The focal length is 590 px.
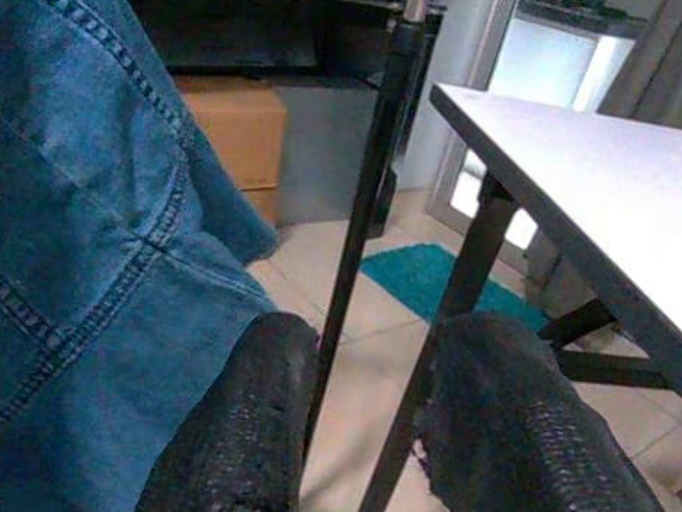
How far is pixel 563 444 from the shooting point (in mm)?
62

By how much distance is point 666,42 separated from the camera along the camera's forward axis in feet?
3.857

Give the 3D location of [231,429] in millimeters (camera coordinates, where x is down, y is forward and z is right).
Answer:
(19, 64, -12)

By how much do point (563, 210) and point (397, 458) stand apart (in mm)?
399

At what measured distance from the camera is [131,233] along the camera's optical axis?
19.4cm

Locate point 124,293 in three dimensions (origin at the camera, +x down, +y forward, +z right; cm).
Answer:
(1.3, 19.8, -7.5)

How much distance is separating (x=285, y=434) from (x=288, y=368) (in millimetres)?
14

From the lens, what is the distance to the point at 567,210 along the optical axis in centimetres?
31.5

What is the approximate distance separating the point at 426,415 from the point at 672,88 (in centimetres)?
130.7

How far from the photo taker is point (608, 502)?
5.6 cm

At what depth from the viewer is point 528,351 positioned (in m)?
0.080

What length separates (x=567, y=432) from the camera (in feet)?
0.210

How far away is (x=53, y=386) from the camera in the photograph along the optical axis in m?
0.194

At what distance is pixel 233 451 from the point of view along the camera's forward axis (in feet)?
0.202

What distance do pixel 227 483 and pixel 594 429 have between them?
0.135 feet

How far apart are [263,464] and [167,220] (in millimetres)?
153

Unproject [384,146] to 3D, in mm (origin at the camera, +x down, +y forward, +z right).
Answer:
(-109, 583, 43)
